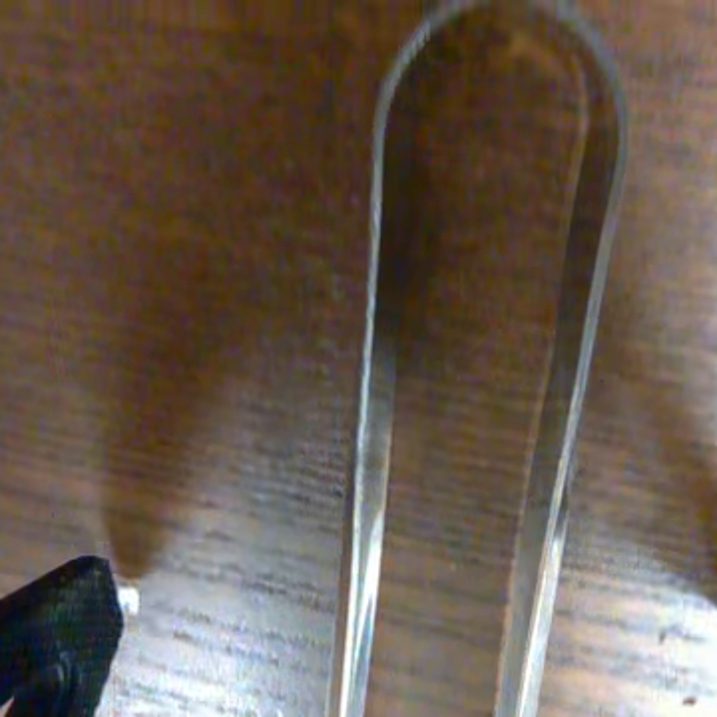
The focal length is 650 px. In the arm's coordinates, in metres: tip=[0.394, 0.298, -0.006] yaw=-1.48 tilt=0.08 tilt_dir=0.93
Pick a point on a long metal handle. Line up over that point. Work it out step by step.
Long metal handle: pixel (602, 150)
Spot straight below the gripper: (425, 573)
Error right in the picture ≈ 0.020 m
Error up in the picture ≈ 0.061 m
Picture right, in the arm's axes = (cos(yaw), sin(yaw)) = (cos(-1.48), sin(-1.48)) = (0.091, -0.996)
Picture up, in the arm's axes = (-sin(yaw), cos(yaw)) = (0.996, 0.091)
Move = error right × picture right + error up × picture up = 0.020 × (0.091, -0.996) + 0.061 × (0.996, 0.091) = (0.063, -0.014) m
Goal = tip + move = (0.394, 0.298) + (0.063, -0.014) = (0.457, 0.284) m
Distance to move = √(0.063² + (-0.014)²) = 0.065 m
Already lined up (within 0.02 m)? 0.065 ≥ 0.02, so no
